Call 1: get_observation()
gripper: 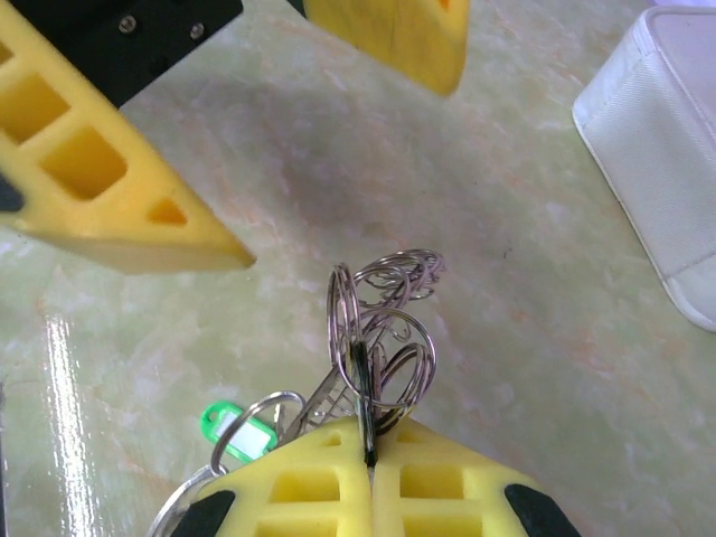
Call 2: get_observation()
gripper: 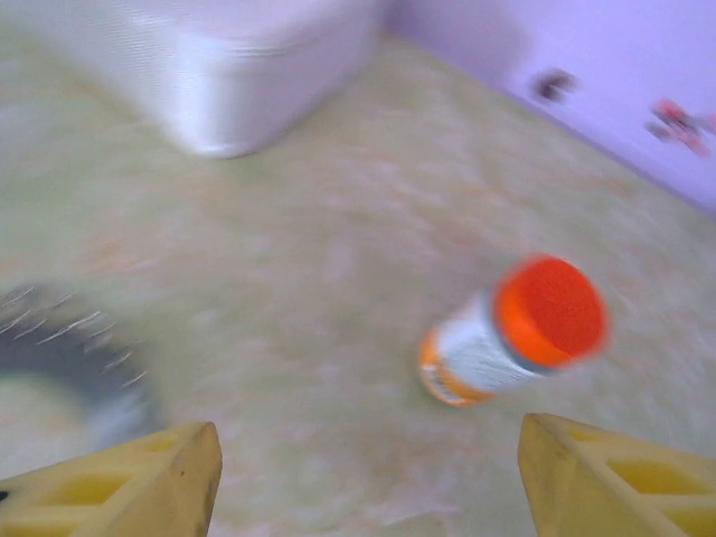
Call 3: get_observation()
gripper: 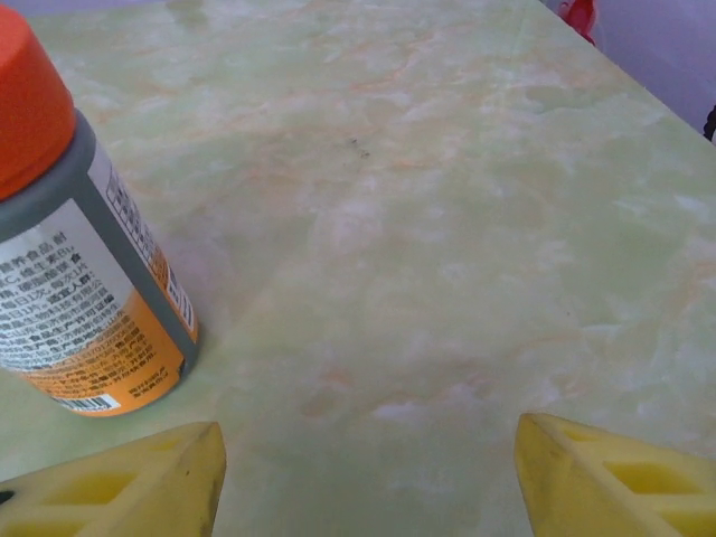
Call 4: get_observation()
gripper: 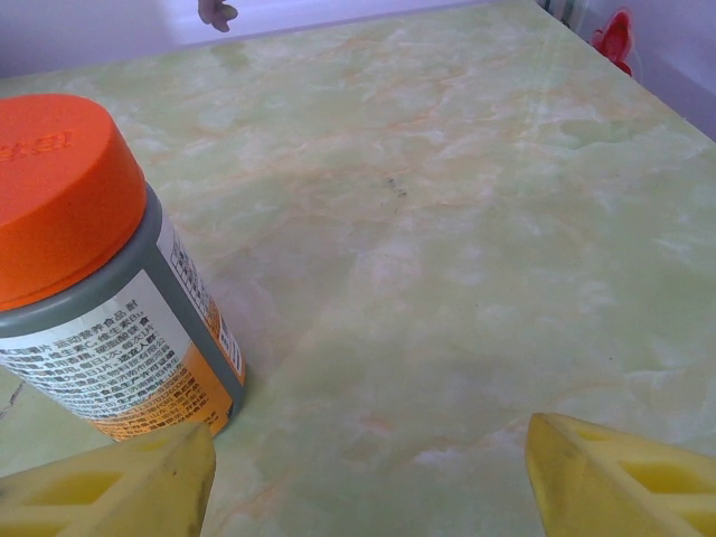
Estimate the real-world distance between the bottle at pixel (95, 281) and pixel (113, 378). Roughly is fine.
Approx. 0.03 m.
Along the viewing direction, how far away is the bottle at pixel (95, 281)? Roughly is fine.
Approx. 0.09 m.
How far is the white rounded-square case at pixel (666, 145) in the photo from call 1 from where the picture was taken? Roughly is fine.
Approx. 0.32 m.
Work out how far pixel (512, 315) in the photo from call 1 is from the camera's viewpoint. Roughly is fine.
Approx. 0.31 m.
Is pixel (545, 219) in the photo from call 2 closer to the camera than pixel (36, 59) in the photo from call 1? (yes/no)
No.
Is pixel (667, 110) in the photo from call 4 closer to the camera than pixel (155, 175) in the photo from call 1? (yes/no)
No.
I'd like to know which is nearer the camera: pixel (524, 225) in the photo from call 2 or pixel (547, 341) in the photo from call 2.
Pixel (547, 341) in the photo from call 2.
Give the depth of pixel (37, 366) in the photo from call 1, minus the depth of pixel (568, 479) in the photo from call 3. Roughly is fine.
0.17 m.
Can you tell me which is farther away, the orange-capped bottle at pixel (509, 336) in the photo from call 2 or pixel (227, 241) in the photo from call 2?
Pixel (227, 241) in the photo from call 2.
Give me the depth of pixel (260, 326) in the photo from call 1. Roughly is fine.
Approx. 0.27 m.
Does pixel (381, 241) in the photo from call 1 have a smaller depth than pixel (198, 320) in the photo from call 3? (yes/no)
No.
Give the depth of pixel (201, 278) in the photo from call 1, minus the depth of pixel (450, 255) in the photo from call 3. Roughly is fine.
0.10 m.
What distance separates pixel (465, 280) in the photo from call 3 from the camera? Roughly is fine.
Approx. 0.18 m.
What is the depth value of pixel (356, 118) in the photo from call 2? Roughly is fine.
Approx. 0.37 m.
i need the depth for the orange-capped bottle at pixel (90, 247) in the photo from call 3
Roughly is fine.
Approx. 0.10 m.
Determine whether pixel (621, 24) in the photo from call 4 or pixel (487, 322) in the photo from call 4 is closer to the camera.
Pixel (487, 322) in the photo from call 4.
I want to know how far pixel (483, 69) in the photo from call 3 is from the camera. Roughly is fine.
Approx. 0.28 m.
